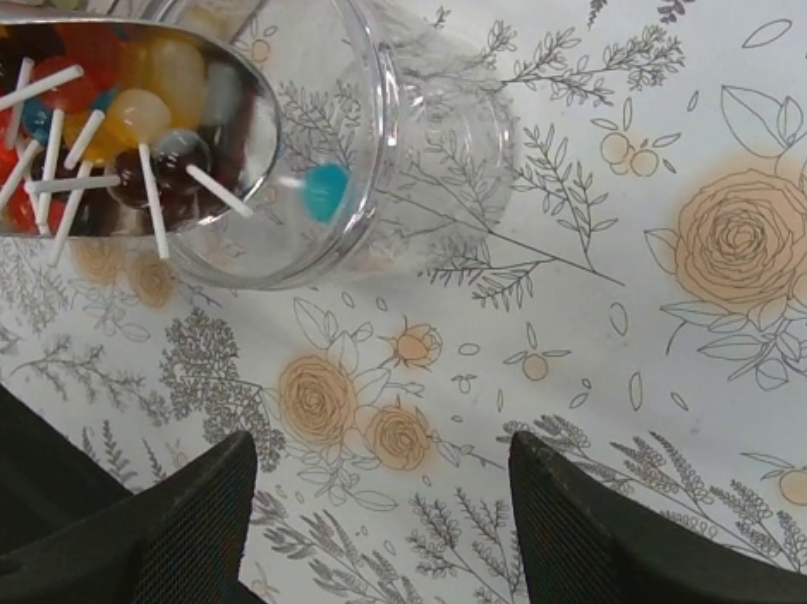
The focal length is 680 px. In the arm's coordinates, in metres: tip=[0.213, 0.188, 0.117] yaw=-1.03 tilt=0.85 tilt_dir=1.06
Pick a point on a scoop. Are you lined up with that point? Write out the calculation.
Scoop: at (133, 107)
Where the gripper would land, going straight down: (531, 372)
Offset right in the picture ~ -0.066 m
Offset up in the picture ~ 0.077 m
Picture right, in the arm's axes = (cos(yaw), sin(yaw)) = (cos(-1.03), sin(-1.03)) = (0.515, -0.857)
Picture up, in the arm's axes = (-sin(yaw), cos(yaw)) = (0.857, 0.515)
Move = offset right * picture right + offset up * picture up = -0.066 * (0.515, -0.857) + 0.077 * (0.857, 0.515) = (0.032, 0.096) m
New position = tip + move = (0.213, 0.188) + (0.032, 0.096) = (0.245, 0.284) m
Length of the move = sqrt(0.032**2 + 0.096**2) = 0.101 m
Lined up (within 0.02 m)? 0.101 >= 0.02, so no
